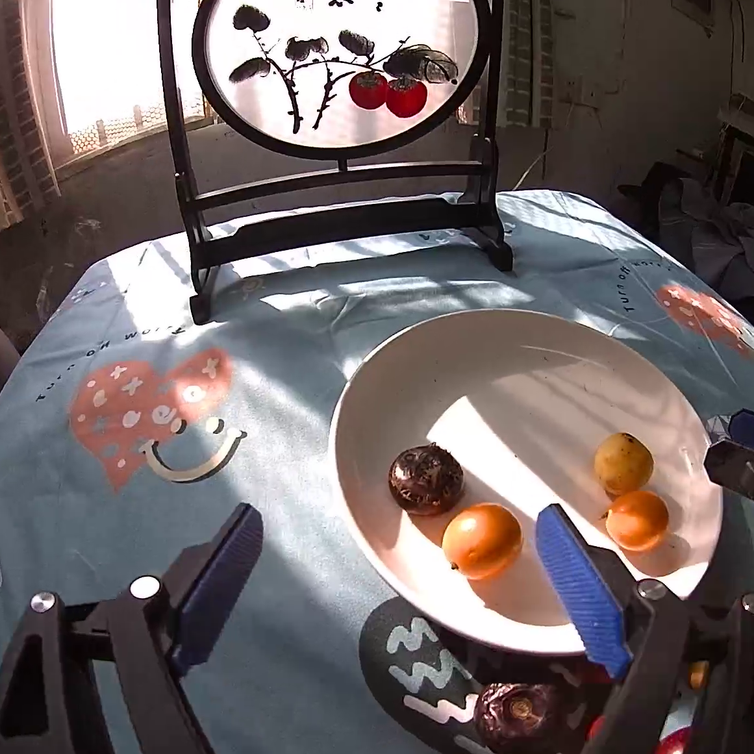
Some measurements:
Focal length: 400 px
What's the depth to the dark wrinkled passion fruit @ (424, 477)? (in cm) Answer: 21.1 cm.
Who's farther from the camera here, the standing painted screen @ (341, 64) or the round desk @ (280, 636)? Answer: The standing painted screen.
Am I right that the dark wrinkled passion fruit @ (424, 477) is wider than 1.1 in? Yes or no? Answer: Yes.
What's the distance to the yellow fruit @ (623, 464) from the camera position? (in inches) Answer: 8.1 in.
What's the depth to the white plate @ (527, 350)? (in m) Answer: 0.310 m.
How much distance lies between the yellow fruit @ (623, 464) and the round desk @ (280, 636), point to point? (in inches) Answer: 8.4 in.
